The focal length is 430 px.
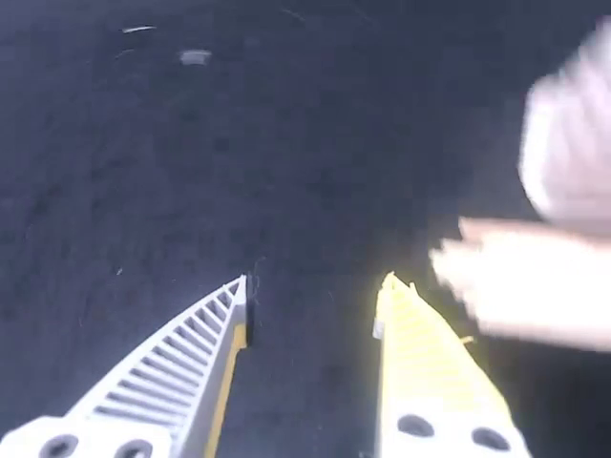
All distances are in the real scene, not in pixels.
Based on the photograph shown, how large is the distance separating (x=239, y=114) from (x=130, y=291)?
0.346 ft

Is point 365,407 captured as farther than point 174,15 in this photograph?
No

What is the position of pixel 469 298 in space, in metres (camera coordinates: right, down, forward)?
(0.078, 0.034, 0.194)

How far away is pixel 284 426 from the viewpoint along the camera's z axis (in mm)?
188

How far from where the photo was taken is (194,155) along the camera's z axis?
0.226 metres

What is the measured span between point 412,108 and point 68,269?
0.623ft

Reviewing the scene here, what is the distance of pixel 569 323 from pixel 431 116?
113 millimetres

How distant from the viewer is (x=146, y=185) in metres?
0.223

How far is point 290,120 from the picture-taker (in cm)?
22.7

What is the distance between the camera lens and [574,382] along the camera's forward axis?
0.182 meters

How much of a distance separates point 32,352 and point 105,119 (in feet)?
0.401

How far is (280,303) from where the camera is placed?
0.662ft

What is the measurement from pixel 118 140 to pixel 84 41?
0.069 metres

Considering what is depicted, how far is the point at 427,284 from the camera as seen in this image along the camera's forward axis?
0.650ft

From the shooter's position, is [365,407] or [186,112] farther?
[186,112]

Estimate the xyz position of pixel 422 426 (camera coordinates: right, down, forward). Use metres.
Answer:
(0.022, 0.036, 0.077)

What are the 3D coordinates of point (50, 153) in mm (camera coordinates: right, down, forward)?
(-129, -37, 231)

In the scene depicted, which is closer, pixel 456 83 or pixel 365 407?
pixel 365 407

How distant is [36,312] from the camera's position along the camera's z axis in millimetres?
209

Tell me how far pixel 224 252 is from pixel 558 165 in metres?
0.159

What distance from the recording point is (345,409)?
18.8cm
